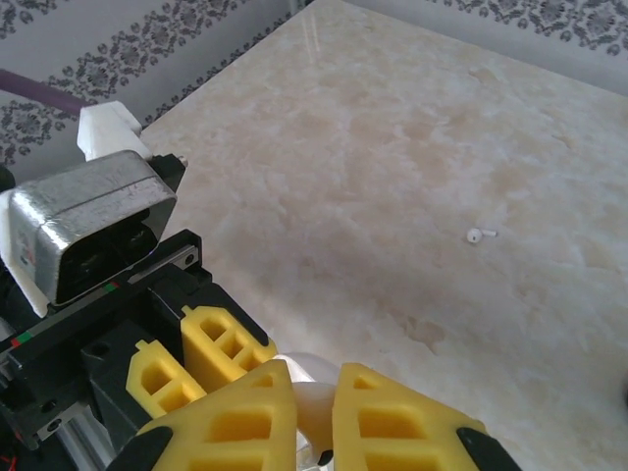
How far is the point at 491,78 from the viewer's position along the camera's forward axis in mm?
552

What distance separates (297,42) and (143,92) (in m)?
0.276

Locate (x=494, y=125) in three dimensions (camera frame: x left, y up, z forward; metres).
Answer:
(-0.238, 0.152, 0.507)

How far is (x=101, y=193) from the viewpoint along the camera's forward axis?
0.370 ft

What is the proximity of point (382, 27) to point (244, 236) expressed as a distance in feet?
1.464

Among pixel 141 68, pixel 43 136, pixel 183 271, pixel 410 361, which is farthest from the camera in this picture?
pixel 141 68

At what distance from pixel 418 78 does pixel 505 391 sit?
1.445 ft

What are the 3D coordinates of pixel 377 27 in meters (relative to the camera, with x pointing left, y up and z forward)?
(-0.108, 0.361, 0.654)

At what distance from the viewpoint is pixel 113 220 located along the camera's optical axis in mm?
111

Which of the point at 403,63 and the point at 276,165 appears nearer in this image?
the point at 276,165

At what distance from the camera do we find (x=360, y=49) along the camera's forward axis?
24.79 inches

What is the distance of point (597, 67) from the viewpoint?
51.1cm

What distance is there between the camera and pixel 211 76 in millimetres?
725

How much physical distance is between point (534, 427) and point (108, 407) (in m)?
0.343

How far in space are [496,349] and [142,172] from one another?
1.173ft

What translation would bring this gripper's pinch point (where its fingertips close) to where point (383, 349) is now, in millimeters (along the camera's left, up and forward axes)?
(-68, -74, 289)

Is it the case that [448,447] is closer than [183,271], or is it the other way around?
[448,447]

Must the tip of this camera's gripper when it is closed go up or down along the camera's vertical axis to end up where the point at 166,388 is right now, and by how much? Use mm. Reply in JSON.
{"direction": "down", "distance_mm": 19}

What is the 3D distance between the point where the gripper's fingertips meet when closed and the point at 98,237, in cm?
7.6

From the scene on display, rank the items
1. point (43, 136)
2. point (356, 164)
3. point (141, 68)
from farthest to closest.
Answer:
point (141, 68) > point (43, 136) > point (356, 164)

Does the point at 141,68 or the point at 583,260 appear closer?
the point at 583,260

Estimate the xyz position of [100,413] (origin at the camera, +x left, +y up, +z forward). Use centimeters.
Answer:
(8.9, -7.2, 15.9)

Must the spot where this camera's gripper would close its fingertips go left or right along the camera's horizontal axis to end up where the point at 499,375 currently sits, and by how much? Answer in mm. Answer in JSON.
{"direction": "right", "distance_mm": 172}

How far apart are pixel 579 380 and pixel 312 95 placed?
489 millimetres

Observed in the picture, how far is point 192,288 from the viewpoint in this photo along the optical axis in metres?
0.173

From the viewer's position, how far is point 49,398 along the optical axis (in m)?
0.149

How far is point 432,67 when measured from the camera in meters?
0.583
